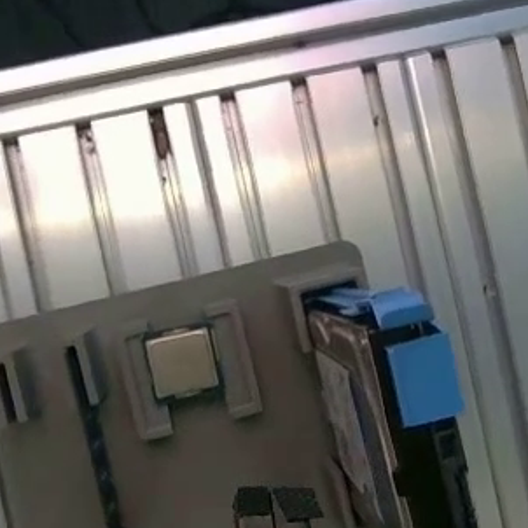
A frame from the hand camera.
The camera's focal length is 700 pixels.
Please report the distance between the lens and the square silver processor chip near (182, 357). 35.2 cm
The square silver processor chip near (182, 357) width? 3.3 cm
